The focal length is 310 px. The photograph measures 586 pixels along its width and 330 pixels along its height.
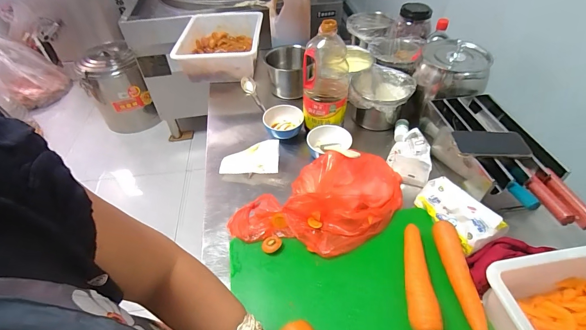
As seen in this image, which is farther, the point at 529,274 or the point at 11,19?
the point at 11,19

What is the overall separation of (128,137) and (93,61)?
47.5 cm

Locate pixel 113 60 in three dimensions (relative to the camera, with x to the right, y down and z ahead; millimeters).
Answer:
(-1029, -595, 1744)

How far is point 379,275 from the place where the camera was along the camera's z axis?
1.760 ft

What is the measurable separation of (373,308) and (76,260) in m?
0.433

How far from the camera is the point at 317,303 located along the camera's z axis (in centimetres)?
51.8

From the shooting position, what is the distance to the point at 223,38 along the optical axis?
3.872 feet

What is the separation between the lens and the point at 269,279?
55.1 cm

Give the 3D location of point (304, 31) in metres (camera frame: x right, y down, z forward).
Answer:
(0.041, -0.462, 1.063)

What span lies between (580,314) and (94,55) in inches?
84.64

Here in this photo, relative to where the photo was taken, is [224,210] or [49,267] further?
[224,210]

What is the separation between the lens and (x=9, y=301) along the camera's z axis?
169mm

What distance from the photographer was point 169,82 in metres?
1.667

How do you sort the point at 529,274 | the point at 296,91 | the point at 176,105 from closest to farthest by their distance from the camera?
the point at 529,274
the point at 296,91
the point at 176,105

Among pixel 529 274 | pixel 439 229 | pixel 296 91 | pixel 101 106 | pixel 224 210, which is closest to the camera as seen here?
pixel 529 274

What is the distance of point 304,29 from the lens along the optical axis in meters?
1.057

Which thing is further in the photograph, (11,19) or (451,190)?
(11,19)

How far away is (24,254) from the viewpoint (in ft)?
0.620

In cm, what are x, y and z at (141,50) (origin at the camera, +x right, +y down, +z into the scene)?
(-73.8, -55.9, 148.8)

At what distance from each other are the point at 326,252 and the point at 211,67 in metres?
0.697

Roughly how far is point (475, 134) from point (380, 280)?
14.42 inches

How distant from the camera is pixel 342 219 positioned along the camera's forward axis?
1.987 feet

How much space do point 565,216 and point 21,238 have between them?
2.343 feet
